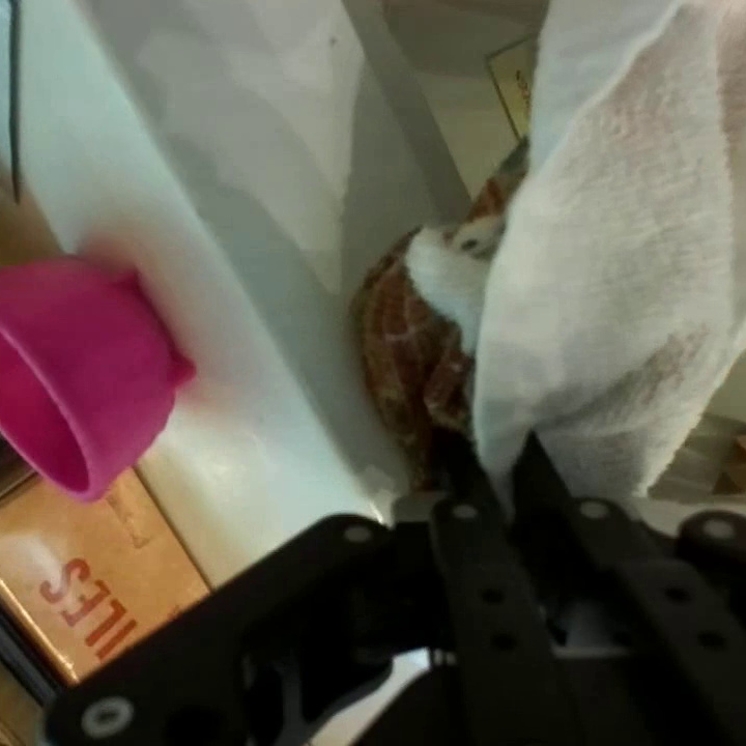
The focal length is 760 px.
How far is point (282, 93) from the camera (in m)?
0.154
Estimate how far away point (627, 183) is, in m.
0.130
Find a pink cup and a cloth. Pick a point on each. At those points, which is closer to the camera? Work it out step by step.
Pink cup: pixel (68, 362), depth: about 15.5 cm
Cloth: pixel (618, 269), depth: about 13.4 cm
Comparison: 13.4 < 15.5
Answer: cloth
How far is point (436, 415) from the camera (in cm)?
15.4
